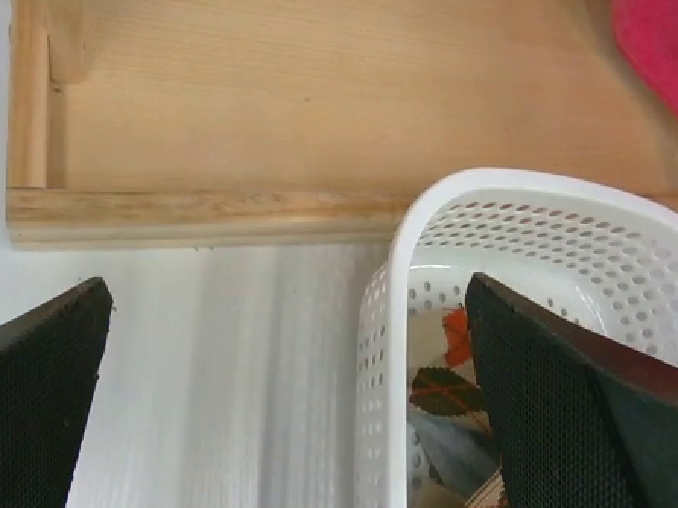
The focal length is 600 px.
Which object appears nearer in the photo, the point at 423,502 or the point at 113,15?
the point at 423,502

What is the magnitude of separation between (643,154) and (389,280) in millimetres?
328

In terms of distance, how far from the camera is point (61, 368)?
0.369 ft

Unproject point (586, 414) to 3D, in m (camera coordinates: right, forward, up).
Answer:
(0.036, 0.093, -0.024)

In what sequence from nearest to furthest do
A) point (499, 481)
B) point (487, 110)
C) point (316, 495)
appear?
point (499, 481), point (316, 495), point (487, 110)

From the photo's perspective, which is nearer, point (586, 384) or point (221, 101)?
point (586, 384)

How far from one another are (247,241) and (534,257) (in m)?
0.194

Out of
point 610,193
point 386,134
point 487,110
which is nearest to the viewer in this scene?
point 610,193

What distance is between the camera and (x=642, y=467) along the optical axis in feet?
0.259

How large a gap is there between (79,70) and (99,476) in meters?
0.207

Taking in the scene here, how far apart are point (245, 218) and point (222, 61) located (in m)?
0.124

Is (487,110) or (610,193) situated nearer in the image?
(610,193)

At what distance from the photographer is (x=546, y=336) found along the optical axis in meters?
0.111

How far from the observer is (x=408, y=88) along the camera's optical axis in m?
0.413

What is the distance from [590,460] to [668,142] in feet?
1.641

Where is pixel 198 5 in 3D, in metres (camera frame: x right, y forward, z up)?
(-0.089, 0.360, 0.157)

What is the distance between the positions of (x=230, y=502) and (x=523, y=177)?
0.226 metres

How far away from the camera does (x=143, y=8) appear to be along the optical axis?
0.344 metres

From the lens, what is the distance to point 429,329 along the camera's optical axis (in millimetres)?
330

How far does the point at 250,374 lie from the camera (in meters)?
0.321

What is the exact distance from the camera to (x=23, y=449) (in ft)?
0.322

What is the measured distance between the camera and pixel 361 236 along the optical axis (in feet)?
1.155

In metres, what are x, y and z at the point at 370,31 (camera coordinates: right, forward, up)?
(0.022, 0.412, 0.157)
